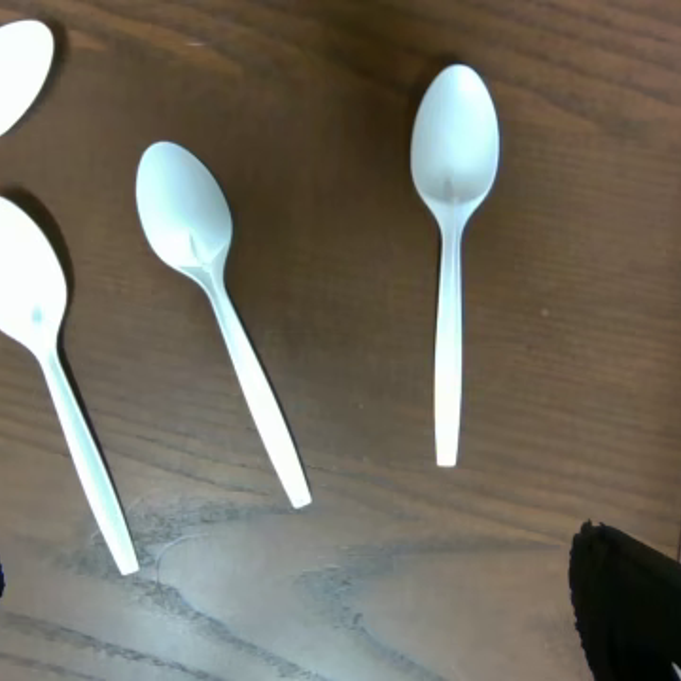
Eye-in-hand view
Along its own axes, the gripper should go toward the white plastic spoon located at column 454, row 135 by 8 centimetres to the right and 4 centimetres up.
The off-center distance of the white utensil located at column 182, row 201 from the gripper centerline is 4 centimetres to the left.
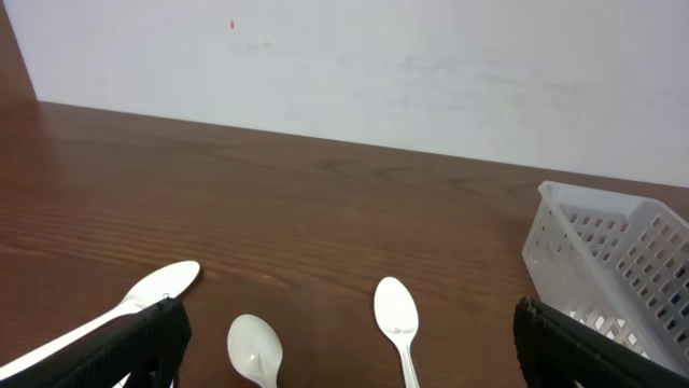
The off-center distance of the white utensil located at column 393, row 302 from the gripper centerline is 4 centimetres to the right.
